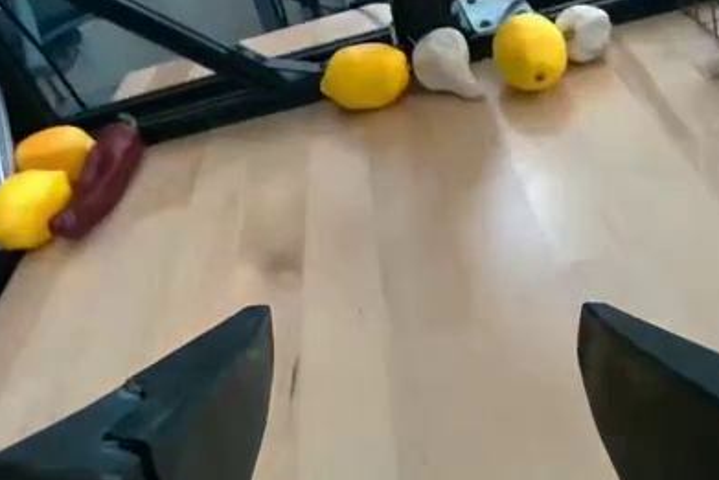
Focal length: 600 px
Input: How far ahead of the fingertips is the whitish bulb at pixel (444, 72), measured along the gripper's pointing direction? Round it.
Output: 0.37 m
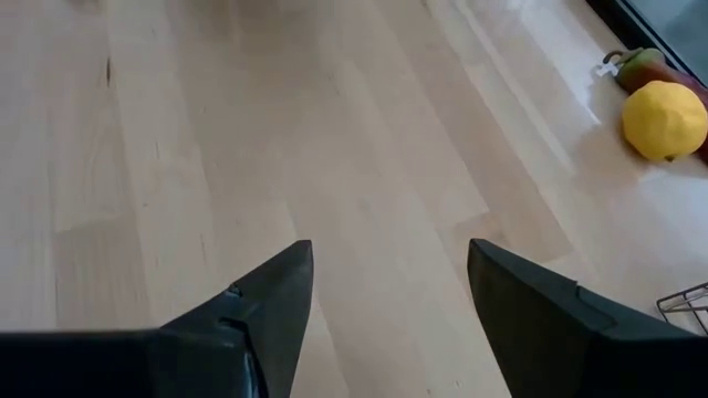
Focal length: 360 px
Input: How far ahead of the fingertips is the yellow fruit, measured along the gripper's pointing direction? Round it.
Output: 0.19 m
